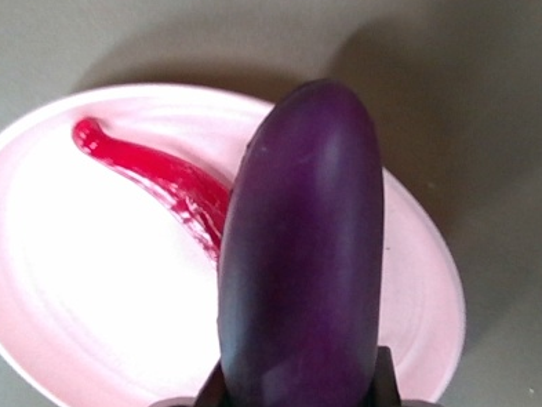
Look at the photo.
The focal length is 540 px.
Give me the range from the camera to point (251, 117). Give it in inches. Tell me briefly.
From the viewpoint of this photo, point (251, 117) is 7.0 inches away.

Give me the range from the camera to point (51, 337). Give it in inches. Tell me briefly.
From the viewpoint of this photo, point (51, 337) is 10.3 inches away.

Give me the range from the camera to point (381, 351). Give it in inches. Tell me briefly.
From the viewpoint of this photo, point (381, 351) is 6.0 inches away.

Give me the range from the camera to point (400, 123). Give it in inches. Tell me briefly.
From the viewpoint of this photo, point (400, 123) is 7.2 inches away.

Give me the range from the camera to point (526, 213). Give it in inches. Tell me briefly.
From the viewpoint of this photo, point (526, 213) is 7.6 inches away.

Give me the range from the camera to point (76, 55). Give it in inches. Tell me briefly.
From the viewpoint of this photo, point (76, 55) is 7.7 inches away.

